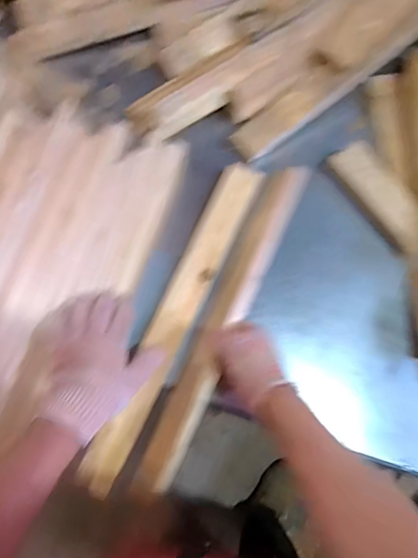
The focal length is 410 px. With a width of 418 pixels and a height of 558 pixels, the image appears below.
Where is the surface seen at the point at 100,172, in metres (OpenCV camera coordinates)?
(-0.159, -0.153, 0.604)

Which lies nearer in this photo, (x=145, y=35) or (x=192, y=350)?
(x=192, y=350)

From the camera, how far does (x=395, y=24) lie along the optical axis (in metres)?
0.657

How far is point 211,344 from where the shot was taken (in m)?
0.537

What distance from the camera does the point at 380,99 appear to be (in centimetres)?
69.2

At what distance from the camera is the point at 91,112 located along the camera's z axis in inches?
25.78

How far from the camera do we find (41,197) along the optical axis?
1.927ft

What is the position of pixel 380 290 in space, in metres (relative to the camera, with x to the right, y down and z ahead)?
(0.249, 0.019, 0.610)

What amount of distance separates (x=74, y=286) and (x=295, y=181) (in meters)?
0.351

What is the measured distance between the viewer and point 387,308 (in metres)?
0.609

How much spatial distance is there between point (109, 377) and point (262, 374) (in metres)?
0.171

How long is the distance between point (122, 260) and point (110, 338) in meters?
0.119

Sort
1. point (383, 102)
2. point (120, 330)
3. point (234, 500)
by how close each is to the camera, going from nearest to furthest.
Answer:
point (120, 330) < point (383, 102) < point (234, 500)

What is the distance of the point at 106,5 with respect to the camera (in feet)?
2.320

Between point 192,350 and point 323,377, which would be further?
point 323,377

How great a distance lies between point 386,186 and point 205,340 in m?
0.344

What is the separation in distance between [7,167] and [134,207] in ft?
0.630

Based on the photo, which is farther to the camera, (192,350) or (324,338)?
(324,338)

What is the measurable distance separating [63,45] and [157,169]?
0.990 ft

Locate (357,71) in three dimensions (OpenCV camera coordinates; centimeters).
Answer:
(22.6, -31.4, 66.3)

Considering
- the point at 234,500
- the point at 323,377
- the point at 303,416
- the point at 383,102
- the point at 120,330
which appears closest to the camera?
the point at 303,416

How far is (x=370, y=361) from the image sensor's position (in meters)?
0.613

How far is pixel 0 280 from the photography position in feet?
1.803
